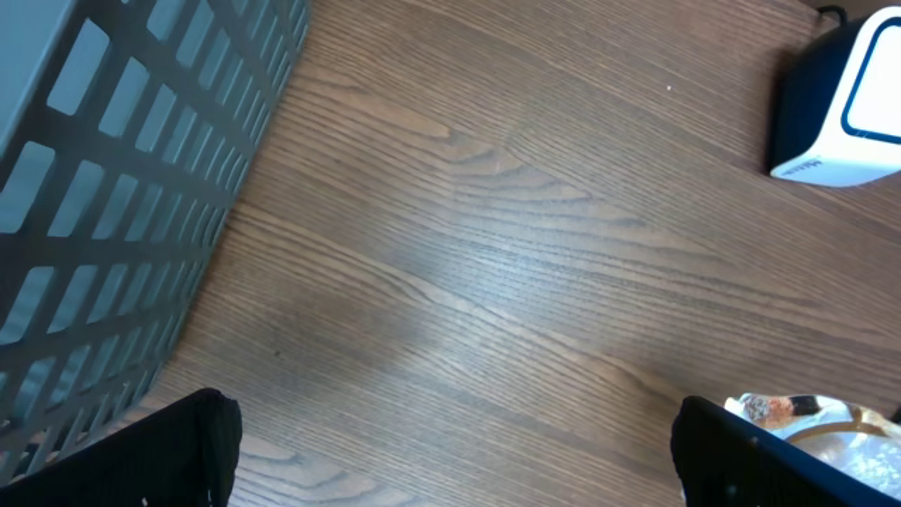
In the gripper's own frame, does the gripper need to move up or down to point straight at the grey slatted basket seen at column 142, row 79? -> up
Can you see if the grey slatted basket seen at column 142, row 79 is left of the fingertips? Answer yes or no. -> yes
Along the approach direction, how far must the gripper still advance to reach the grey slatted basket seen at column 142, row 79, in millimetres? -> around 100 millimetres
